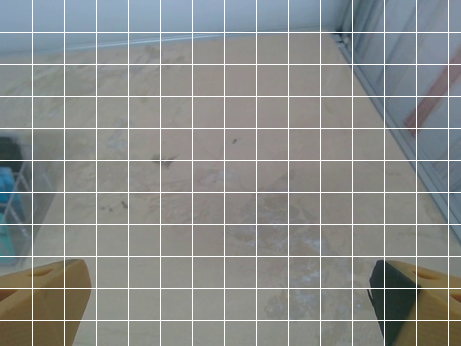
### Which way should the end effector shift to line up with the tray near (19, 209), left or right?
left

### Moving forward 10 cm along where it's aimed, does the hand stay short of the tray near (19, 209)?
yes

